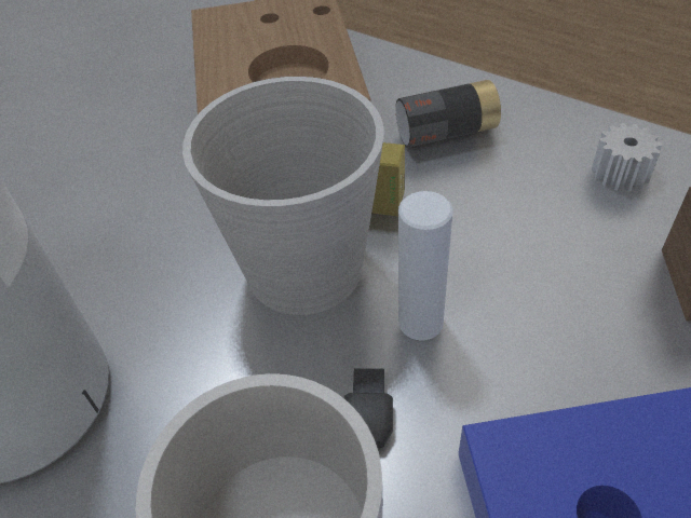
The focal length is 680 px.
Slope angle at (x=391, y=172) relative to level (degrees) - 89°
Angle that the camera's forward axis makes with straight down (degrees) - 41°
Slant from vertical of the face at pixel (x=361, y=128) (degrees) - 9°
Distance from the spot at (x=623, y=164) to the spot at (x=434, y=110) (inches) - 3.7 inches
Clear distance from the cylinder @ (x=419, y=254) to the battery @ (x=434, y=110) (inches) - 3.8 inches
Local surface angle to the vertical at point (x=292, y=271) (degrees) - 8°
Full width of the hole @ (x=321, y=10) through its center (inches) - 0.4 inches
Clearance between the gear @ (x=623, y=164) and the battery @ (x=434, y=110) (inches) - 2.0 inches
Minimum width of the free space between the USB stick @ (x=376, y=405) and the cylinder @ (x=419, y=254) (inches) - 0.8 inches
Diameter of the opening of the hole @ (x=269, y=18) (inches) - 0.4 inches
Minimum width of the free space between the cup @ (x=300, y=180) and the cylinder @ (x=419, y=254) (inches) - 0.6 inches
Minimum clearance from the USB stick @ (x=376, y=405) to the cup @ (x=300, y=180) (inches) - 1.4 inches
